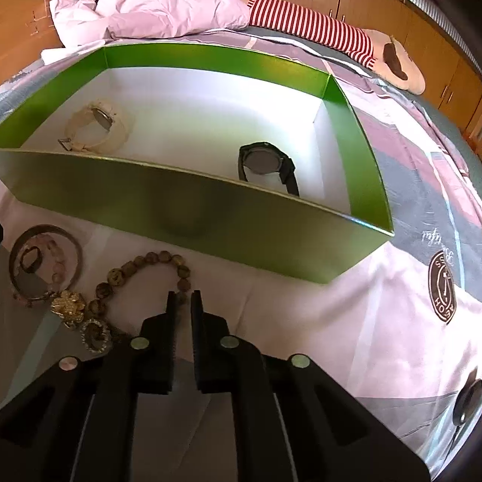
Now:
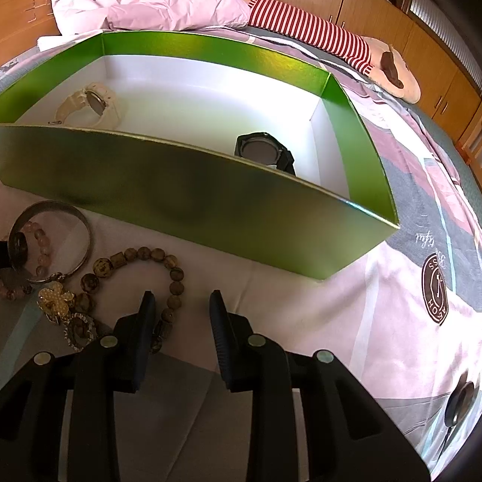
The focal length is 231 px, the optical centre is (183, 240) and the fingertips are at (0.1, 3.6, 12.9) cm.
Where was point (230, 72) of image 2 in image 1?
[232, 80]
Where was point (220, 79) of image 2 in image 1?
[223, 86]
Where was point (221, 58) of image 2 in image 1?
[223, 66]
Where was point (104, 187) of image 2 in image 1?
[113, 204]
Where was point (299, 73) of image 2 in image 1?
[299, 76]
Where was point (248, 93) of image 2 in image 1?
[250, 99]
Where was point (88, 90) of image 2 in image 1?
[94, 107]
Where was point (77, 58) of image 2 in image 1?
[82, 72]
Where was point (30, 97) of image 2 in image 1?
[39, 115]
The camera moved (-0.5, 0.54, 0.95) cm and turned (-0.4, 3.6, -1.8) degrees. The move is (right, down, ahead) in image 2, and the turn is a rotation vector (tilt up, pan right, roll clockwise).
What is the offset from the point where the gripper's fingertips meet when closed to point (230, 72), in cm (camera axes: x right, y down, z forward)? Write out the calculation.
Match in image 1: (232, 80)
Lens distortion: too large to triangulate
Estimated depth ≈ 20.0 cm
Right of the camera ≈ 5.1 cm
Down from the camera ≈ -18.3 cm
Offset = (right, down, depth) - fingertips = (5.1, -18.3, 20.0) - (0.1, 3.6, 12.9) = (5.0, -21.9, 7.1) cm
Would closing now pinch that exact spot? no
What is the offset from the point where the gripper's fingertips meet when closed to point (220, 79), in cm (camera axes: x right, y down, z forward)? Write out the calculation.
Match in image 1: (223, 86)
Lens distortion: too large to triangulate
Estimated depth ≈ 21.1 cm
Right of the camera ≈ 4.2 cm
Down from the camera ≈ -18.1 cm
Offset = (right, down, depth) - fingertips = (4.2, -18.1, 21.1) - (0.1, 3.6, 12.9) = (4.1, -21.7, 8.2) cm
Would closing now pinch that exact spot? no
